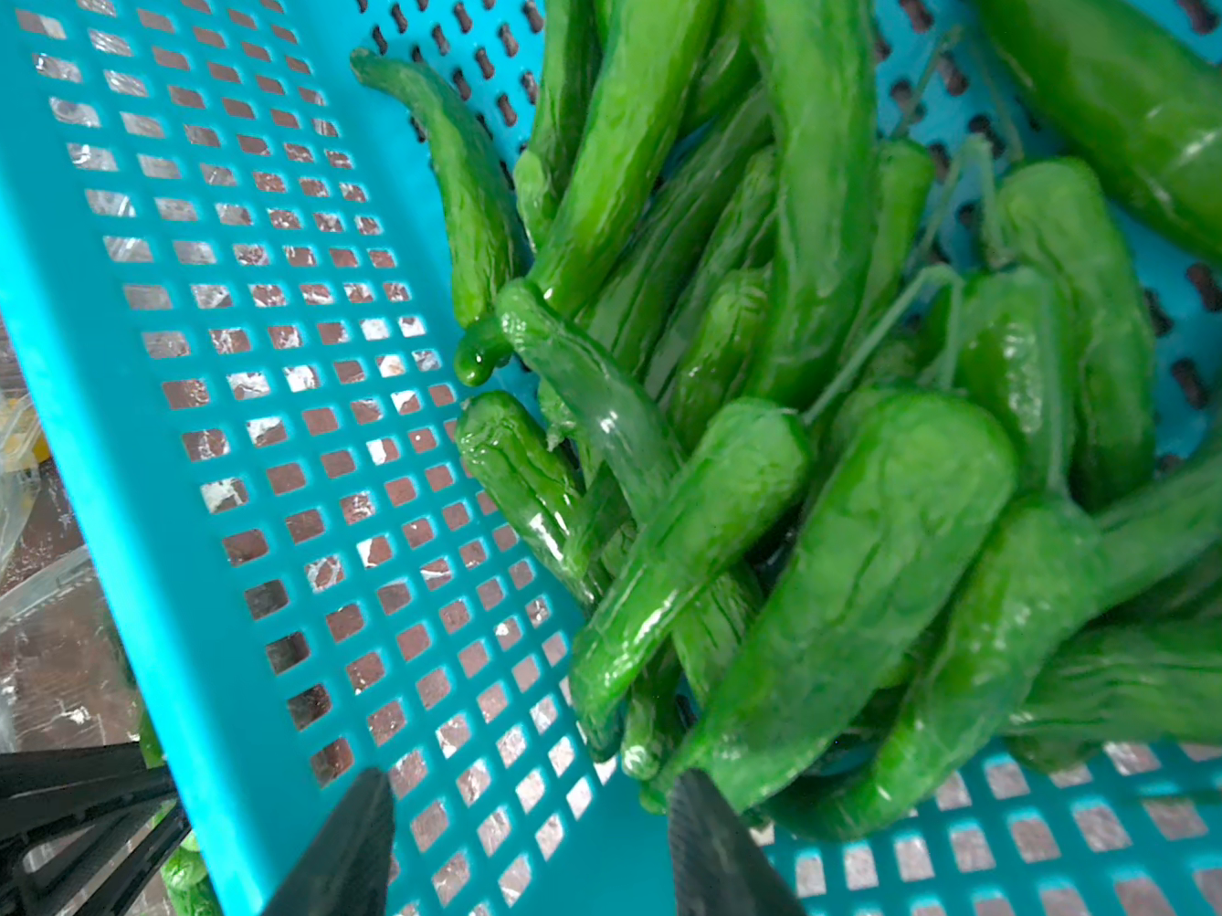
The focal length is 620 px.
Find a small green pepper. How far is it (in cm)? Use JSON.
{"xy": [1031, 585], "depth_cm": 9.2}
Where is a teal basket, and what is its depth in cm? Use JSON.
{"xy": [197, 194], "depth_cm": 14.7}
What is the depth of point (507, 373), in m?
0.19
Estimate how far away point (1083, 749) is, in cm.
11.9
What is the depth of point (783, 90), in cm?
11.6
